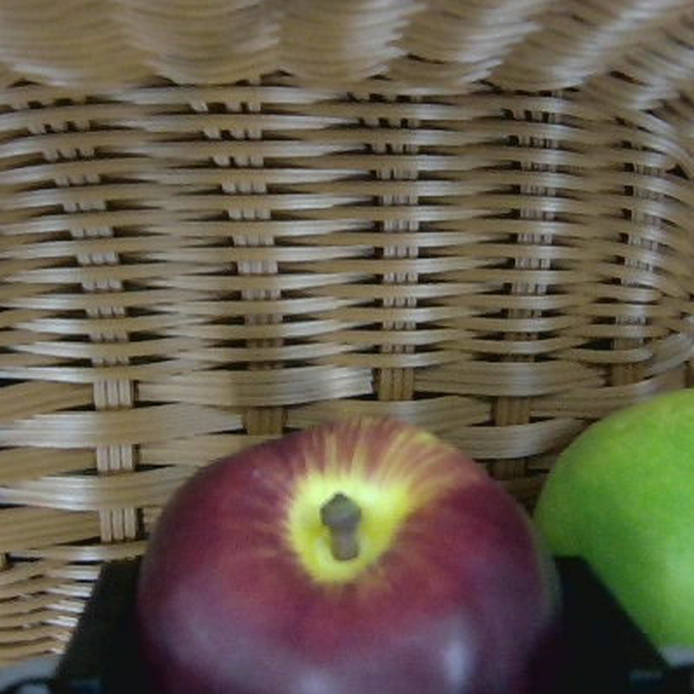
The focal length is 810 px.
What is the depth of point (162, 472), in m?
0.19
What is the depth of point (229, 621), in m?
0.12
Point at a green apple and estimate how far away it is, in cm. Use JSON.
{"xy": [691, 498], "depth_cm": 15.9}
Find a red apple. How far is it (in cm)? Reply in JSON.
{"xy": [340, 569], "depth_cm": 12.6}
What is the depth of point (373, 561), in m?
0.13
